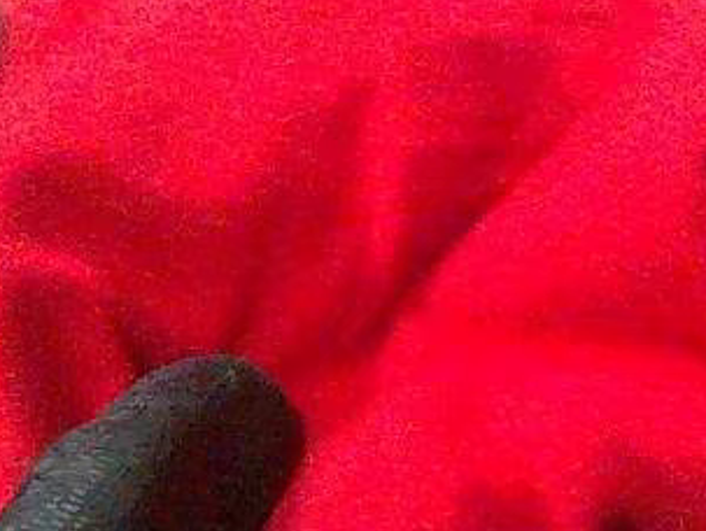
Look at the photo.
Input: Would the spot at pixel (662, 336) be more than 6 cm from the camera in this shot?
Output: yes
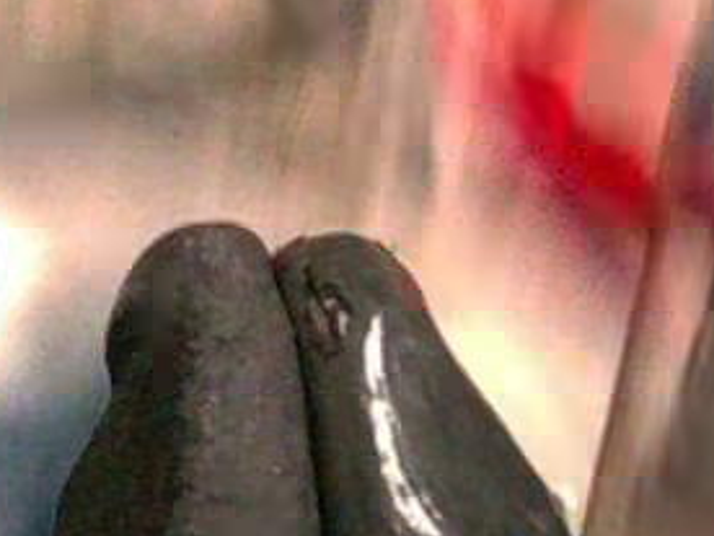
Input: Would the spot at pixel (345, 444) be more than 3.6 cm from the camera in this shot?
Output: yes
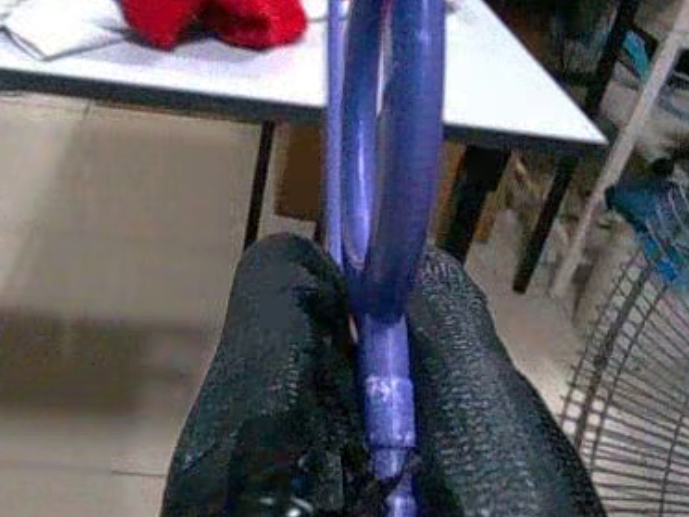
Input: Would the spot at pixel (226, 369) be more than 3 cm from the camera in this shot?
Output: yes
